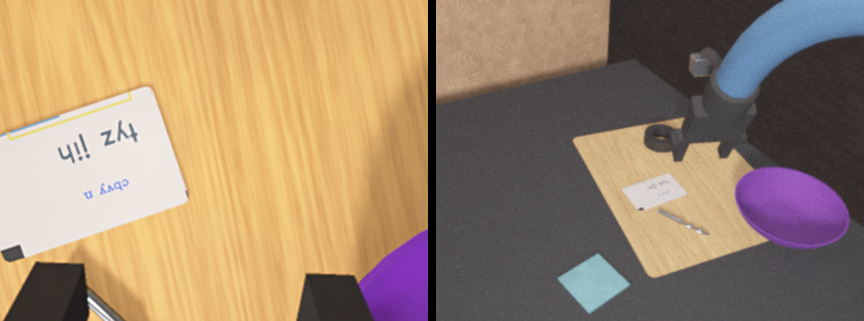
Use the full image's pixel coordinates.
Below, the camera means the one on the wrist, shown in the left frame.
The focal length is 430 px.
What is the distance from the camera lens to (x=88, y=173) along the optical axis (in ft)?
0.61

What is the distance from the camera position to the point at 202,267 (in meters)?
0.19

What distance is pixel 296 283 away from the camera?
0.19 meters

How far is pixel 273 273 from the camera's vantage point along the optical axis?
0.632ft

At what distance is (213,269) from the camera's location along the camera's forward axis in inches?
7.50

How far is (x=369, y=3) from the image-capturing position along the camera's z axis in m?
0.19

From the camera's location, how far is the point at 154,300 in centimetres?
18.9

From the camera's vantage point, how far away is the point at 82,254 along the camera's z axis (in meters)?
0.19
